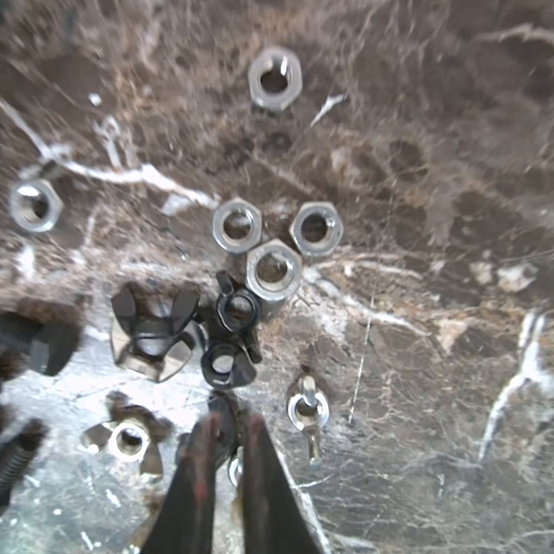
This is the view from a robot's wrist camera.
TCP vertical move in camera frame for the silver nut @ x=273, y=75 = up
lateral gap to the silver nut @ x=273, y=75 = 0.7 inches right
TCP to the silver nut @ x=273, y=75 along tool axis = 4.0 inches
